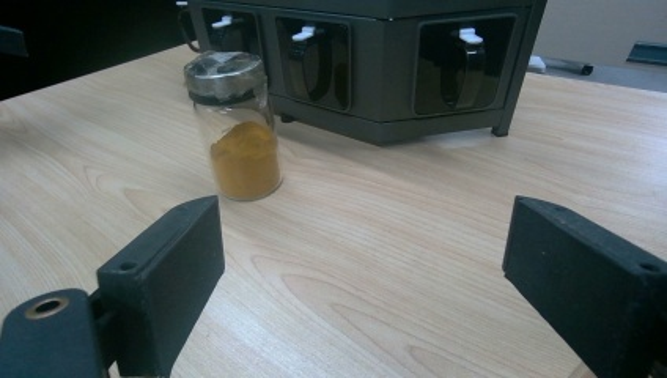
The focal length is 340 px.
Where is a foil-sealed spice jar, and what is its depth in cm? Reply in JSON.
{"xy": [225, 76], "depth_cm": 22.7}
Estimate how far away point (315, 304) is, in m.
0.210
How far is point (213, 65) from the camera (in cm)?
24.3
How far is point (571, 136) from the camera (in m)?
0.353
